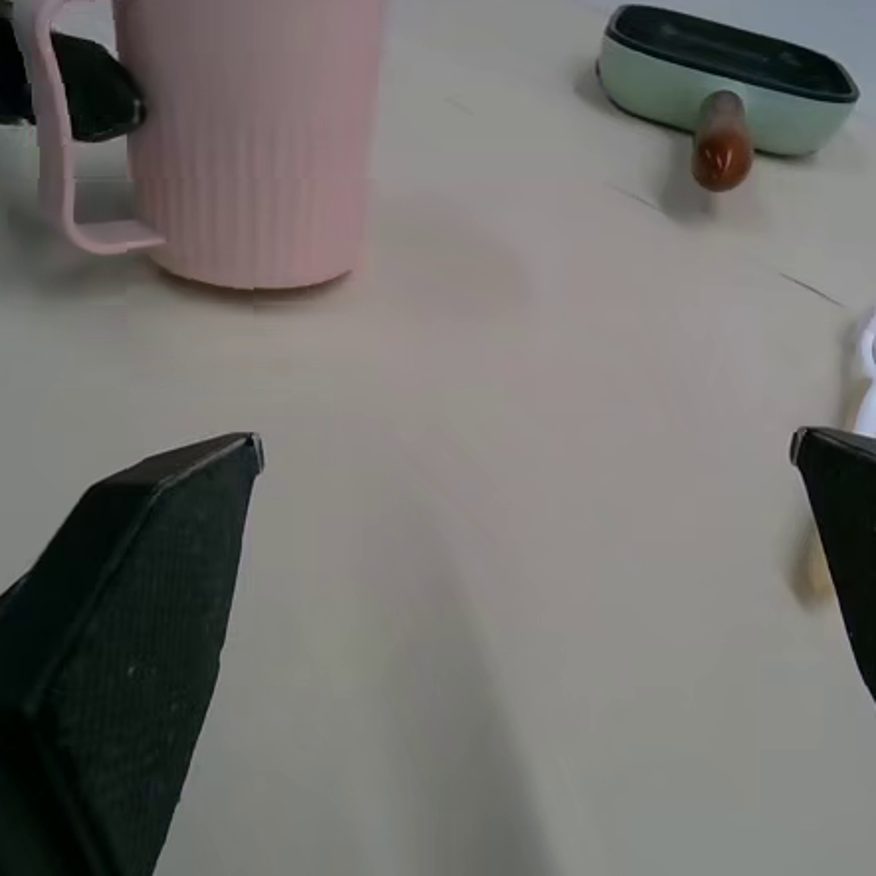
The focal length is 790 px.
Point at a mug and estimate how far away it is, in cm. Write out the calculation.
Pixel: (250, 38)
Opposite edges: (32, 90), (373, 122)
Apparent size = √((373 - 32)² + (122 - 90)²) = 342 px
Real size ≈ 9.3 cm
Distance = focal length × real size / apparent size = 790 × 9.3 / 342 = 21.5 cm
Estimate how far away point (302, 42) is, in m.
0.209
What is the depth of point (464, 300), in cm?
28.4
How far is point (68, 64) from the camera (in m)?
0.207
